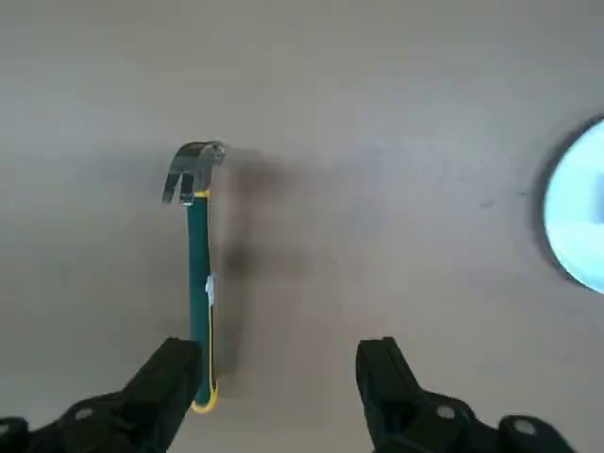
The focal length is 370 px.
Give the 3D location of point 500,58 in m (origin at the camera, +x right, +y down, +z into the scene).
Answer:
(0.185, -0.162, 0.342)

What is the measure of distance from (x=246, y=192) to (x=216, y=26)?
161mm

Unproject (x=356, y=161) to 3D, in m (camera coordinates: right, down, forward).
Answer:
(0.051, -0.069, 0.365)

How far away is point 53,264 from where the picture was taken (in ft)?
1.316

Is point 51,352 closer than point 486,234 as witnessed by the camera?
No

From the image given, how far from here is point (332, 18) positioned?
343mm

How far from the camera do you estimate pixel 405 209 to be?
14.61 inches

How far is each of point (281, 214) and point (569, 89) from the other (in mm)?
301

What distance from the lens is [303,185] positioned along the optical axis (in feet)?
1.220

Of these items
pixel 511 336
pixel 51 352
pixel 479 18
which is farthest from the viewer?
pixel 51 352

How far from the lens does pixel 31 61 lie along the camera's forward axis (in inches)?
14.32

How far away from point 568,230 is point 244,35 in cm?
37.0

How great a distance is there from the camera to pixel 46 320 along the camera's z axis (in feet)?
1.356

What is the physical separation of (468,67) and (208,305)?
1.115 feet

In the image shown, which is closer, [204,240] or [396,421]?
[396,421]

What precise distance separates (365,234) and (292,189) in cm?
8.9

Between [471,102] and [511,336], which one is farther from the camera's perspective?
[511,336]

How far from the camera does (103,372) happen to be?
0.421 m

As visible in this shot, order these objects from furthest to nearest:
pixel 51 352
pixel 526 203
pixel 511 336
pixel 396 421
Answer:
pixel 51 352
pixel 511 336
pixel 526 203
pixel 396 421

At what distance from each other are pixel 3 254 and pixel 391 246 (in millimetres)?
425

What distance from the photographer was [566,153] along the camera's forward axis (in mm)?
339

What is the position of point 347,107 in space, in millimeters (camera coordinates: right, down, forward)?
(42, -121, 356)

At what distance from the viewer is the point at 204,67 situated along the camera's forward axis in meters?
0.356
